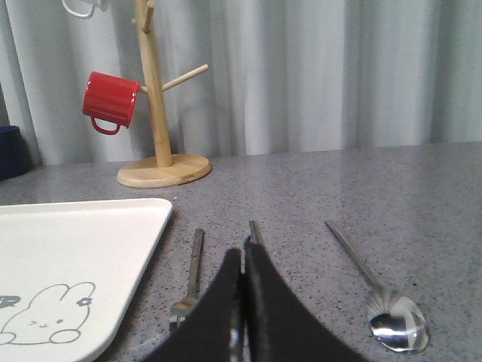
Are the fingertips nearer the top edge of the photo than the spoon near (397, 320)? yes
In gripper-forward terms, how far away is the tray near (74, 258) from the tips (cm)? 21 cm
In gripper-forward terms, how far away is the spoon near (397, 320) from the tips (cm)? 10 cm
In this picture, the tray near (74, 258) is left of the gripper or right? left
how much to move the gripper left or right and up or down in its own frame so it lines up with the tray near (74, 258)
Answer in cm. left by 16 cm, down by 13 cm
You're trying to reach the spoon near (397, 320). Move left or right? right
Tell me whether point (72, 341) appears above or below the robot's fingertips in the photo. below
